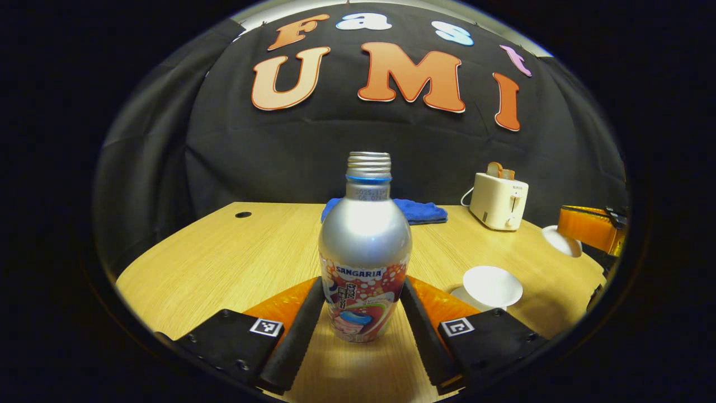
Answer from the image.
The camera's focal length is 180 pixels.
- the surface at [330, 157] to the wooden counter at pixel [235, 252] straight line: 384 millimeters
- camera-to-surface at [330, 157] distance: 507 millimeters
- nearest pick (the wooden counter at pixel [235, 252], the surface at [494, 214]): the wooden counter at pixel [235, 252]
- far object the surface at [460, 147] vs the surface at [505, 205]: the surface at [460, 147]
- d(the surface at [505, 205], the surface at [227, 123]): 921 millimeters
